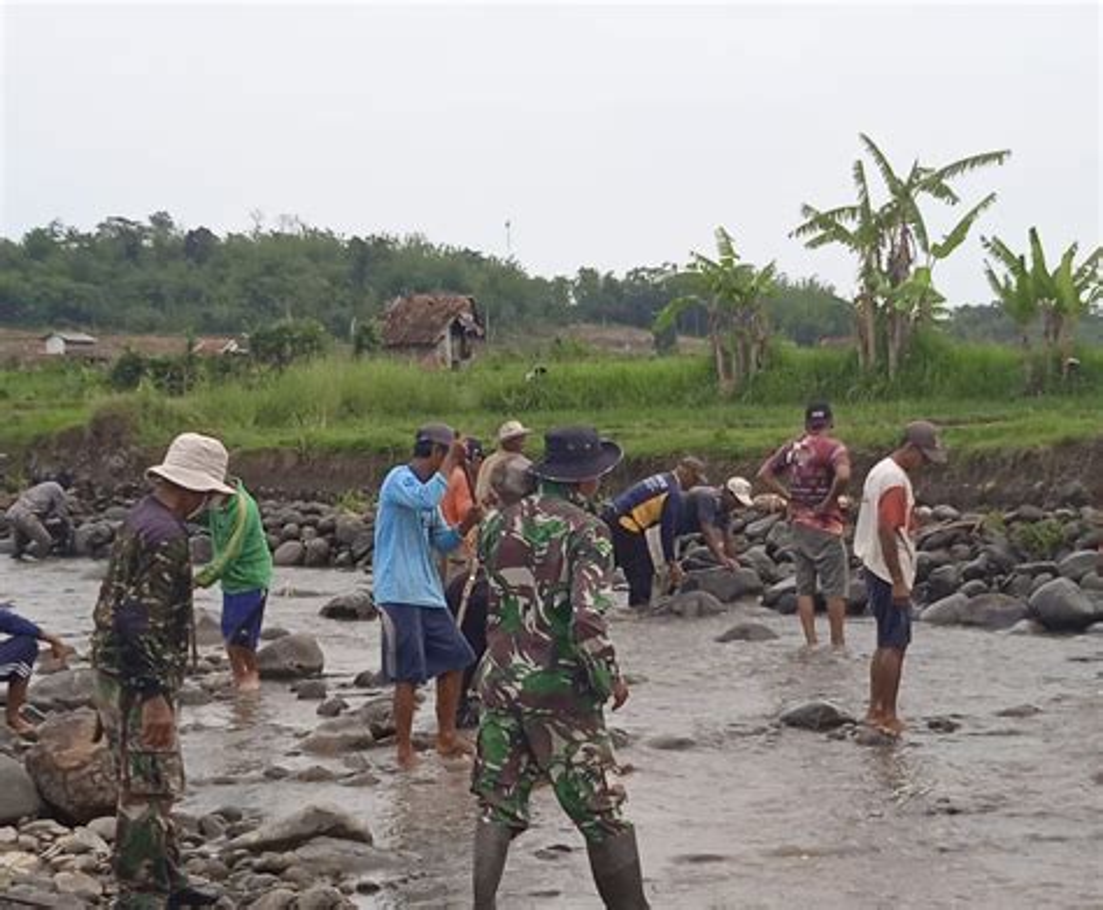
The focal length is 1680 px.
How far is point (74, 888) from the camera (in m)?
6.45
